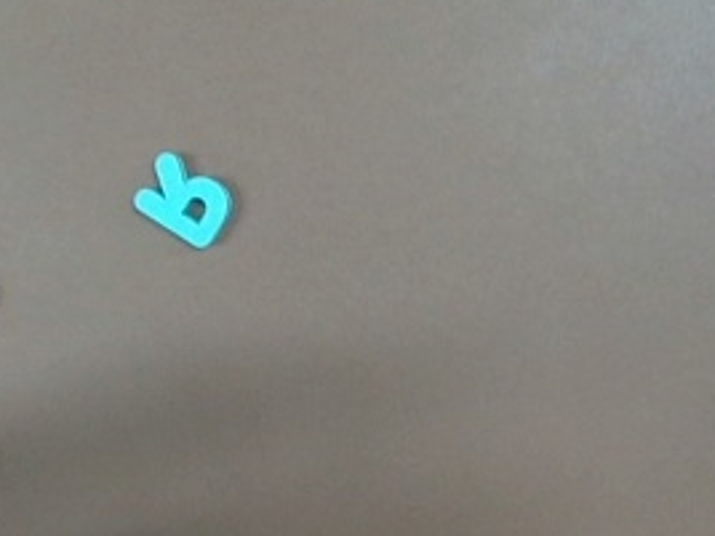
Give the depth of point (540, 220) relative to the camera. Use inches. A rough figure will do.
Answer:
16 in
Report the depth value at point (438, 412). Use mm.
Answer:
409 mm
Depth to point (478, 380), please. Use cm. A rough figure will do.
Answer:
41 cm
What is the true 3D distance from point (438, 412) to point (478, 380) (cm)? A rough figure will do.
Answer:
2 cm
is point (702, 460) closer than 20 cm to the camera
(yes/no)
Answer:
no
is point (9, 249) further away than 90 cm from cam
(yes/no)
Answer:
no
